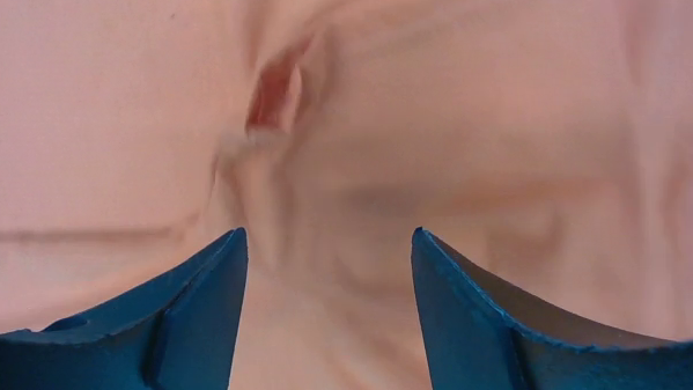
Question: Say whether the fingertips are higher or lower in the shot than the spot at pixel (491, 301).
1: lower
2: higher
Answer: 2

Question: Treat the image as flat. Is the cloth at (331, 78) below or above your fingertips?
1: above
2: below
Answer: 1

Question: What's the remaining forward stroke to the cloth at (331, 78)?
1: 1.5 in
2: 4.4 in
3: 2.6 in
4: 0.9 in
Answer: 3

